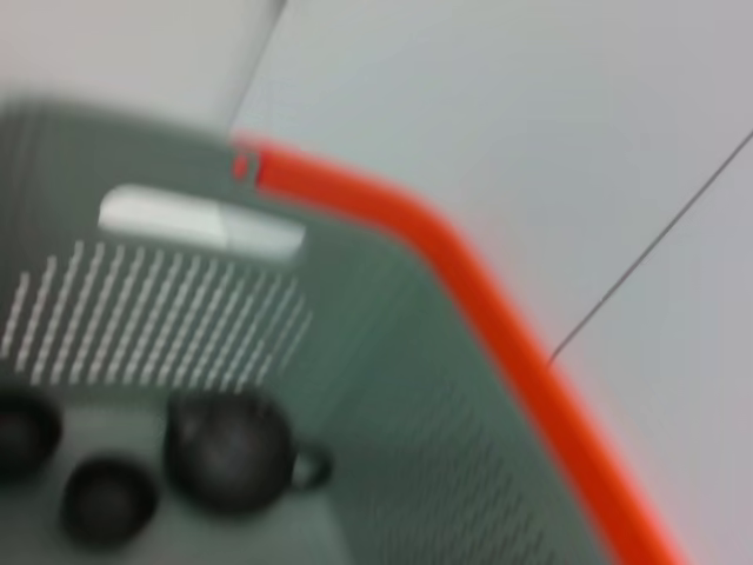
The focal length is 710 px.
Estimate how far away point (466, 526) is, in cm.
38.0
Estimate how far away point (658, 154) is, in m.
0.344
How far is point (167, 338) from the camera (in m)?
0.419
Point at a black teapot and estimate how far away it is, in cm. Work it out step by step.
Position in the image: (228, 453)
Endpoints: (246, 392), (249, 511)
Span in the image = √((249 − 246)² + (511 − 392)²) = 119 px
Actual span ≈ 7.0 cm
Depth = focal length × actual span / span in the image = 710 × 7.0 / 119 = 41.8 cm
